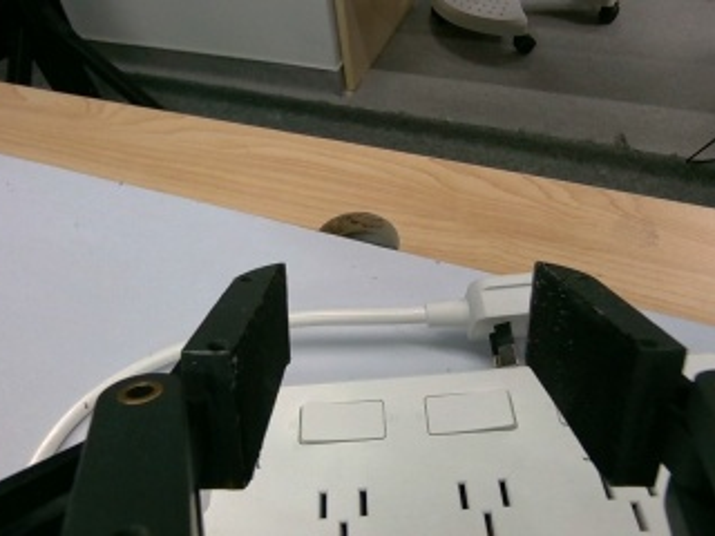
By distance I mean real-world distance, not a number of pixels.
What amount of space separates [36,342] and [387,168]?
219mm

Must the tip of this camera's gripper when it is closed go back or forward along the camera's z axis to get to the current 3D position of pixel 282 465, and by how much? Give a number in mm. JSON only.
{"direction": "forward", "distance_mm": 49}

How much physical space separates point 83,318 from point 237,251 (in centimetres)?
8.1

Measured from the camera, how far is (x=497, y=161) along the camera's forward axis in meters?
1.24

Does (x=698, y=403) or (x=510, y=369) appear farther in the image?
(x=510, y=369)

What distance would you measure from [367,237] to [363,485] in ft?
0.51

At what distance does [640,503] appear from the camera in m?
0.14

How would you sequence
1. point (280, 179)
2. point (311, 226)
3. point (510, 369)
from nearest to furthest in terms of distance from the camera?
1. point (510, 369)
2. point (311, 226)
3. point (280, 179)

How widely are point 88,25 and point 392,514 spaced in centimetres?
197.4

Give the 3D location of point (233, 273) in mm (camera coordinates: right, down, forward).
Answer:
(-63, 3, 250)

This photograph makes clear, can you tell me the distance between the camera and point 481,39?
1.63 metres

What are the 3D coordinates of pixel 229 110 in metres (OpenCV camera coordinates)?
(-0.395, -0.486, 1.502)

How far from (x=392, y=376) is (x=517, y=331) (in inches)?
2.15

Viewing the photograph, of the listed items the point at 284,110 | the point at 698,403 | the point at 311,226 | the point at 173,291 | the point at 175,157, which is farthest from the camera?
the point at 284,110

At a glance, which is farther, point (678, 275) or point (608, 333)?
point (678, 275)

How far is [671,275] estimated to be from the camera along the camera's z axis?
0.809 feet

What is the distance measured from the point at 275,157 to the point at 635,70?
1.50 m

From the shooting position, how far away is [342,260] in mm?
248

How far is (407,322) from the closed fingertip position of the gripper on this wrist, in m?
0.09

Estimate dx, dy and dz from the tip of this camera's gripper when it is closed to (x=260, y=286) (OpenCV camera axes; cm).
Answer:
(-2.9, -0.3, -2.0)

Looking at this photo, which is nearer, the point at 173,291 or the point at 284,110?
the point at 173,291

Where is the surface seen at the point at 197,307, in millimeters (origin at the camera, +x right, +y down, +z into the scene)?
(-78, 19, 238)

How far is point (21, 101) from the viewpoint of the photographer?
422 mm

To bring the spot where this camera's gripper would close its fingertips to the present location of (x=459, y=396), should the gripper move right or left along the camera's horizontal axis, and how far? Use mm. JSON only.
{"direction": "right", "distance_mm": 24}

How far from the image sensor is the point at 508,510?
0.15 metres

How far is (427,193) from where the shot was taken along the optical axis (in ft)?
0.99

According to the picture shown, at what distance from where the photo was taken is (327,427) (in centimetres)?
16.7
